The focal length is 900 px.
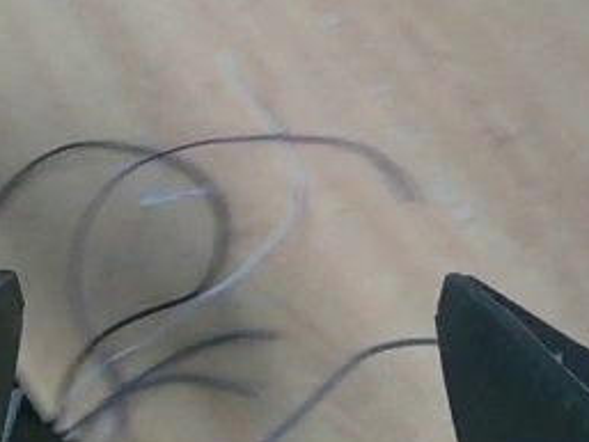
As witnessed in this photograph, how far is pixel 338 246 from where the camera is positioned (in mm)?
419

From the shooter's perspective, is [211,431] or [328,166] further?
[328,166]

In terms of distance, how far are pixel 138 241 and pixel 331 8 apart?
0.161 meters

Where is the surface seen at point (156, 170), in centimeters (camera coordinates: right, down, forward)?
(-7.1, -2.6, 45.9)

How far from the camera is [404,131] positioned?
0.437m

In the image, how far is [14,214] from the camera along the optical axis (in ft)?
1.534

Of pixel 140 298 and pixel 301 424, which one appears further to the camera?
pixel 140 298

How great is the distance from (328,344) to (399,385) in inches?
1.42

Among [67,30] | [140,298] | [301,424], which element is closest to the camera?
[301,424]

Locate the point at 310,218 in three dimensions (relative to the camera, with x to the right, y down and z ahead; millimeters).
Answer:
(7, -1, 428)

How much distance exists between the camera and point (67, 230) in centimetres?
45.6

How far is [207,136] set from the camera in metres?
0.461

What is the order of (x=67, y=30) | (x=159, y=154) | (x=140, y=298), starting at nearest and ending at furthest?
(x=140, y=298)
(x=159, y=154)
(x=67, y=30)

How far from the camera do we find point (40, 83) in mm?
502

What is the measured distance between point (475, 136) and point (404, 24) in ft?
0.252

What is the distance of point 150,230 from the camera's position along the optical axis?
445 mm

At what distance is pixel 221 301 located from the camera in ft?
1.380

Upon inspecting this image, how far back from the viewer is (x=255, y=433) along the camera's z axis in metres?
0.390

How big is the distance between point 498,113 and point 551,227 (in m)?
0.064

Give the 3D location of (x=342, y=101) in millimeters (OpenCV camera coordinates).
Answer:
(24, -60, 452)

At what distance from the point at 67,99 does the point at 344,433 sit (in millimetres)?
242

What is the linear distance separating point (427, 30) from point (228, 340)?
0.186 m

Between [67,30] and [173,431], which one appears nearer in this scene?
[173,431]
